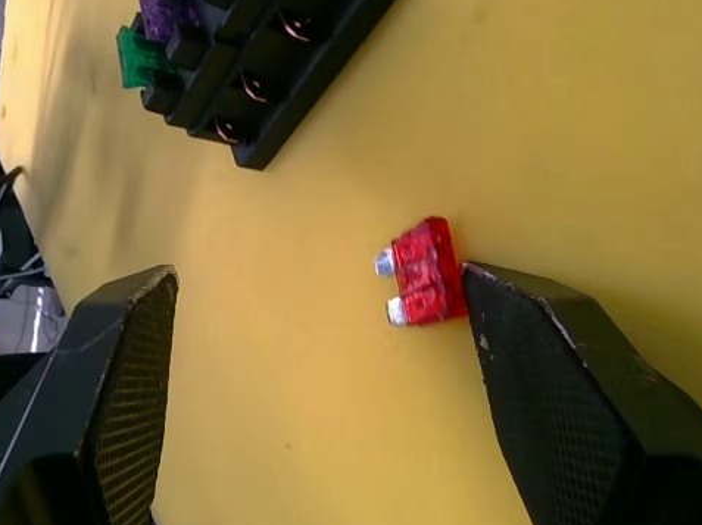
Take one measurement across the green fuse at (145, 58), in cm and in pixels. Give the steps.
True span ≈ 1.3 cm
Opposite edges: (142, 35), (150, 86)
Span in pixels = √((150 − 142)² + (86 − 35)²) = 52 px
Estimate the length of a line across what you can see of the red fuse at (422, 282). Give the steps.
True span ≈ 1.8 cm
Opposite edges: (409, 229), (432, 323)
Span in pixels = √((432 − 409)² + (323 − 229)²) = 97 px
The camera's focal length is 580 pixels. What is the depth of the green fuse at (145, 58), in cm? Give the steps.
Distance from the camera = focal length × true span / span in pixels = 580 × 1.3 / 52 = 14.5 cm
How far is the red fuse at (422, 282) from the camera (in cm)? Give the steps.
Distance from the camera = focal length × true span / span in pixels = 580 × 1.8 / 97 = 10.8 cm
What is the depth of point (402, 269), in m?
0.110
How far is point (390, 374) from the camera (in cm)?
11.7
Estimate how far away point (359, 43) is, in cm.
13.1
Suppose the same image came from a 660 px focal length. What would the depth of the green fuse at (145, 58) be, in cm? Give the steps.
Distance from the camera = focal length × true span / span in pixels = 660 × 1.3 / 52 = 16.5 cm
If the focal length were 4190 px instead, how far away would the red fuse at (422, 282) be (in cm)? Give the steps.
Distance from the camera = focal length × true span / span in pixels = 4190 × 1.8 / 97 = 77.8 cm
